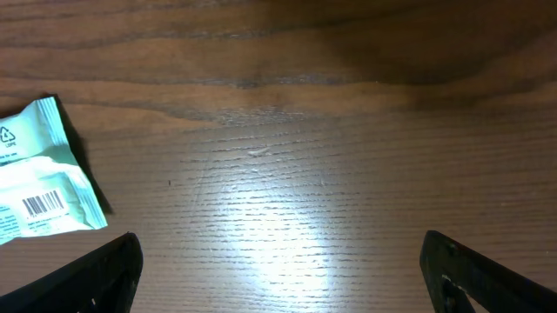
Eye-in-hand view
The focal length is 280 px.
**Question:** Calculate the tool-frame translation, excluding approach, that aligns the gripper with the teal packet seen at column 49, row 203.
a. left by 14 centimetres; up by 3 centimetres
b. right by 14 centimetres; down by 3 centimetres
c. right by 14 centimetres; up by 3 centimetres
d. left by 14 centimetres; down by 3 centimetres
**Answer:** d

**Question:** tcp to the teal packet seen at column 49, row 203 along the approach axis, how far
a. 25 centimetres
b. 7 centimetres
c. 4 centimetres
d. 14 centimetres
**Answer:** b

